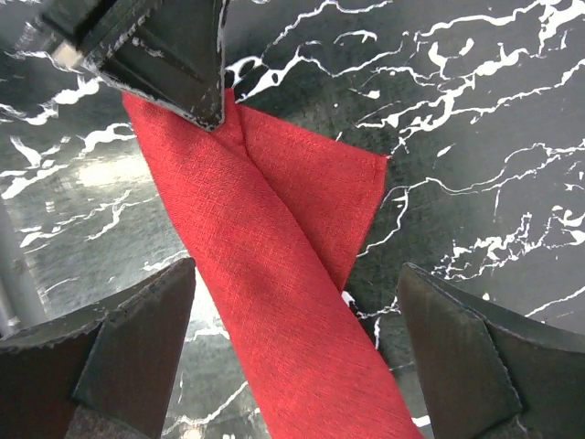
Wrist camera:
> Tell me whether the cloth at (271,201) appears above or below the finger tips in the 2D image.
above
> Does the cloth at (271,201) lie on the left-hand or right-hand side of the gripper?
left
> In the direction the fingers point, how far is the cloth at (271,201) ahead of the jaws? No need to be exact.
66 mm
